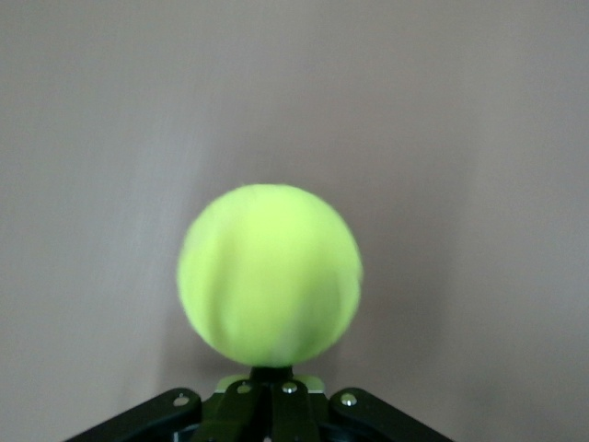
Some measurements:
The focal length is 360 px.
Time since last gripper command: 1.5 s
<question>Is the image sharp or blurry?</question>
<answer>It is somewhat blurry, with soft detail across the picture.</answer>
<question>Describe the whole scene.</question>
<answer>A fuzzy yellow-green ball that looks like a tennis ball sits just beyond the tip of a black gripper at the bottom of the view. The gripper has visible metal screws. Behind them is a plain greyish surface with soft shadows and faint reflections.</answer>
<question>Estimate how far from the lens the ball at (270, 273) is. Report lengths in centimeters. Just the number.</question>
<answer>13.7</answer>
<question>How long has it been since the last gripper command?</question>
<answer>1.5 seconds</answer>
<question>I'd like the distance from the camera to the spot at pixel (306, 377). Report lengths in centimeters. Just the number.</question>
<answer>13.7</answer>
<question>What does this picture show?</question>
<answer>It shows a bright yellow-green ball at the end of a black gripper, against a plain grey surface.</answer>
